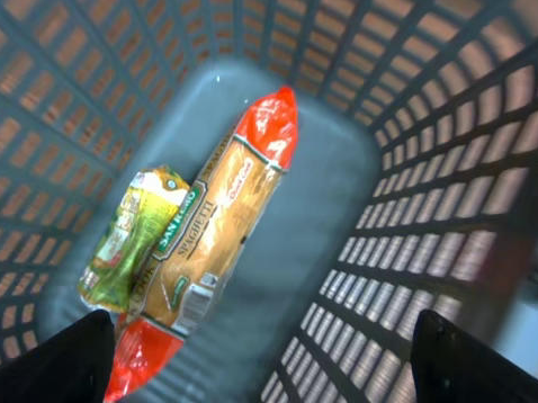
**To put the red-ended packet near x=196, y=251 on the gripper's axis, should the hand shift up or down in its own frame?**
You'd move down.

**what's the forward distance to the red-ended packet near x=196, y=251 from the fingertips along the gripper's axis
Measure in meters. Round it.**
Close to 0.20 m.

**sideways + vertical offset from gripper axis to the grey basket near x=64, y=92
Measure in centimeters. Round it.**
Shift 13 cm left and 3 cm up.

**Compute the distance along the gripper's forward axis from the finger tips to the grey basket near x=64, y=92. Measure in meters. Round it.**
Close to 0.19 m.

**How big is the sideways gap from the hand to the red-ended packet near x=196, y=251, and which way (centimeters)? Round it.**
5 cm left or so.

